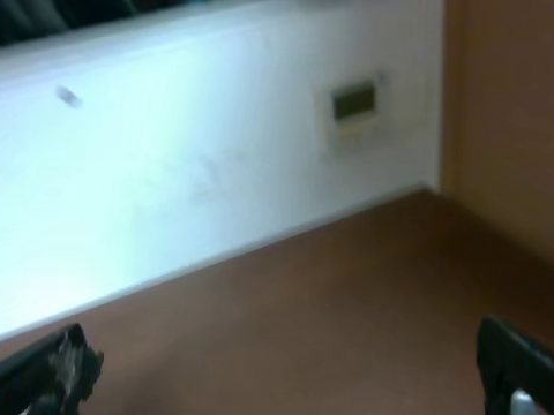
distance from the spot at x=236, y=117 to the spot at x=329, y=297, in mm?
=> 309 millimeters
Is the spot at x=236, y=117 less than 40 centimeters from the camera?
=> nope
